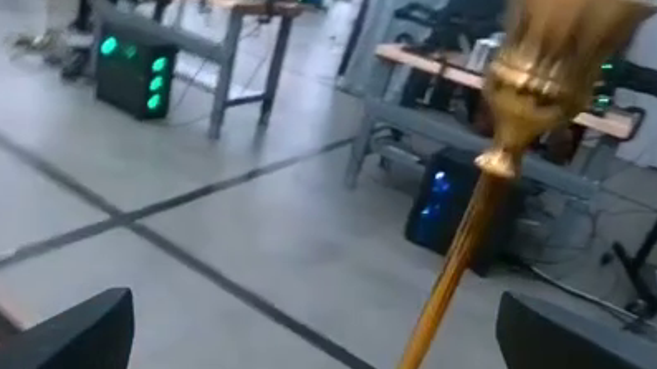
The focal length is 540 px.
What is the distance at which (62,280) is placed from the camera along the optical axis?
177.9 cm

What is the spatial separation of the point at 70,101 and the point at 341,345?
2.462 m

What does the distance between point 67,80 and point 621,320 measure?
361.3 centimetres

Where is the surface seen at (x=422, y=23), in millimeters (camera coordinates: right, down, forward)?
(521, -901, 3173)

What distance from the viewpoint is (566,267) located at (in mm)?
2918

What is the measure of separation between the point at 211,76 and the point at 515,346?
3932mm

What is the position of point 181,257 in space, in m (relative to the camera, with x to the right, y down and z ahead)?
(-0.596, 0.293, 2.104)

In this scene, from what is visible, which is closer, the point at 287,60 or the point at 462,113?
the point at 462,113

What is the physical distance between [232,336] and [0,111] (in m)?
2.116

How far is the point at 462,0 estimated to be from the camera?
408.8 cm

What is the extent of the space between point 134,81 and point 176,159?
2.394 ft

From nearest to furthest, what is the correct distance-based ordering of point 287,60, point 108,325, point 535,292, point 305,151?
point 108,325 → point 535,292 → point 305,151 → point 287,60

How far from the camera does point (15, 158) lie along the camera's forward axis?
2.465 metres

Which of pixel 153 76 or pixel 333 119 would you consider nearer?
pixel 153 76

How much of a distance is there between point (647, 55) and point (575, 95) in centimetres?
546.2

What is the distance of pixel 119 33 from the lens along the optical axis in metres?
3.317

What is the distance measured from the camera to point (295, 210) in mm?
2750

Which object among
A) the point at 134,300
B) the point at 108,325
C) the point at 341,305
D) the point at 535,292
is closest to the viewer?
the point at 108,325

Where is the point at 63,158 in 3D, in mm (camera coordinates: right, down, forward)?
(-1338, -136, 2598)

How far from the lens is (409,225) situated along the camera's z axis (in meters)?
2.814

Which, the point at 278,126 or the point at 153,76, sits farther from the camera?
the point at 278,126

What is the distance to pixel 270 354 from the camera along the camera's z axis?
68.49 inches

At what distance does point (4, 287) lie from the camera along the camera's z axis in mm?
1662
